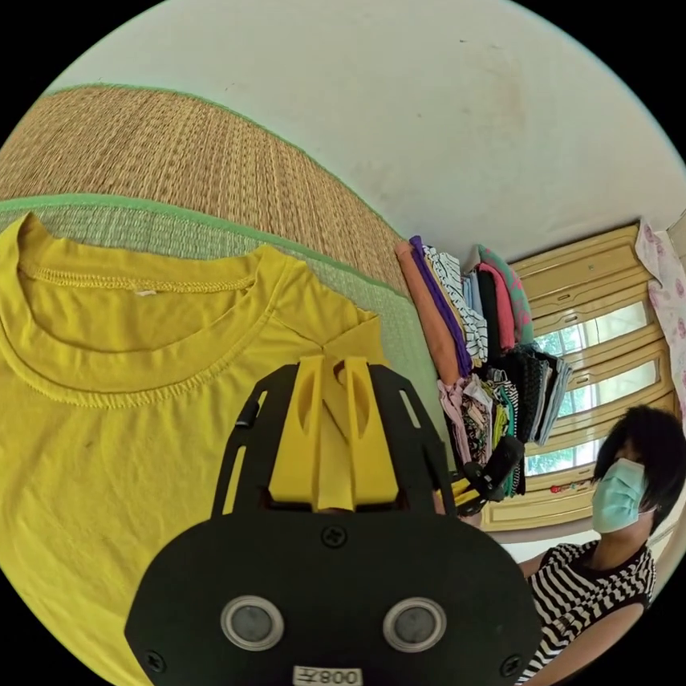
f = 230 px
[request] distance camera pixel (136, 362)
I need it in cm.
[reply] 15.9 centimeters
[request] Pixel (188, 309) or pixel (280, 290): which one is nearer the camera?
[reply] pixel (188, 309)
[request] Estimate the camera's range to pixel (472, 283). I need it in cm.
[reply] 136.0 centimeters
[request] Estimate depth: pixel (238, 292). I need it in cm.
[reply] 27.0 centimeters
